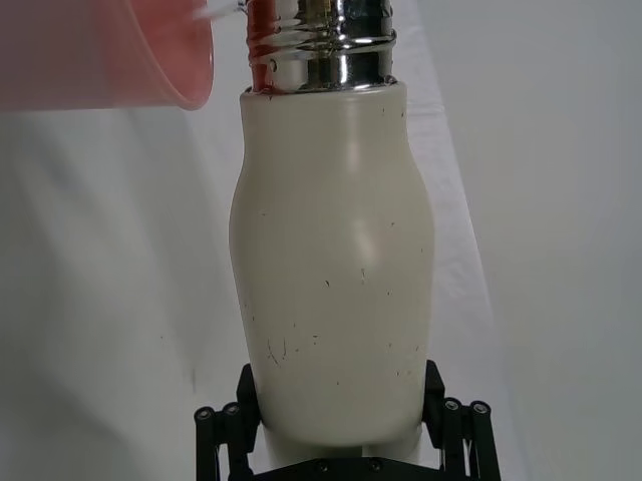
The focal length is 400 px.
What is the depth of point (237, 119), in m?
0.497
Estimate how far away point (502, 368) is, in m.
0.485
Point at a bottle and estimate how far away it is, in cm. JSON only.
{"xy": [333, 234], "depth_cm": 10.4}
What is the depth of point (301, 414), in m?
0.132
